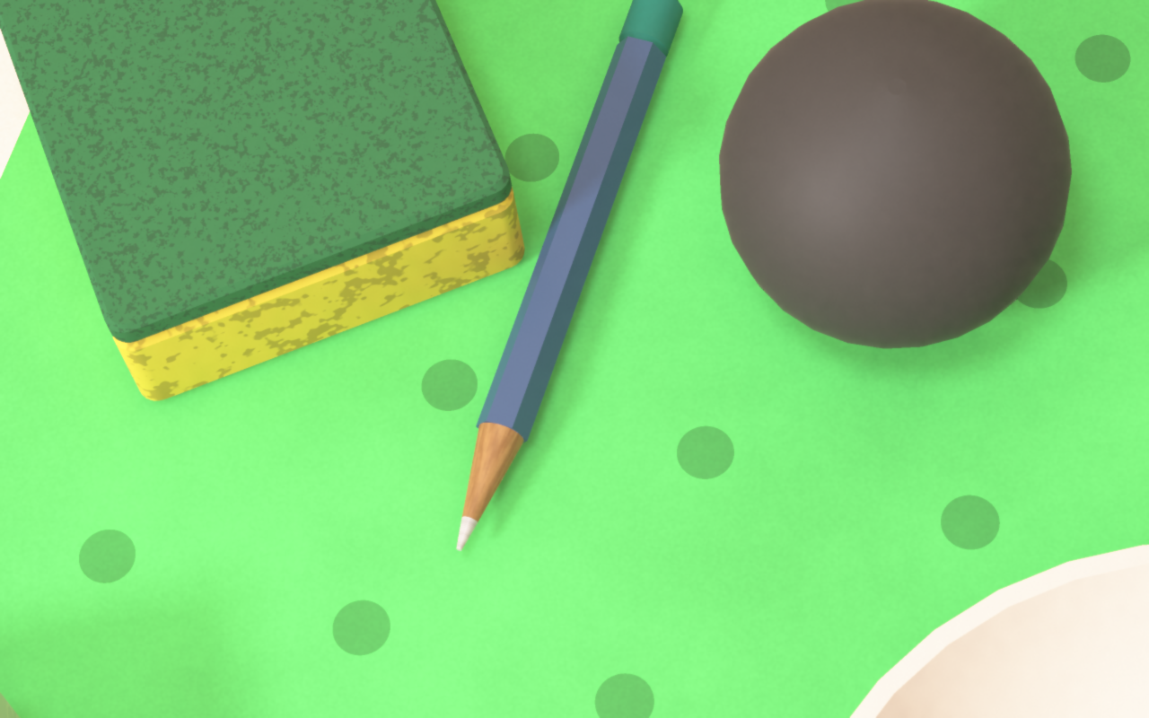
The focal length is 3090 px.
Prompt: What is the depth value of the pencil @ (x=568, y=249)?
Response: 52.2 cm.

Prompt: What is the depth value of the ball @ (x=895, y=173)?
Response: 47.3 cm.

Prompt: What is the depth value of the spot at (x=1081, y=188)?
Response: 52.9 cm.

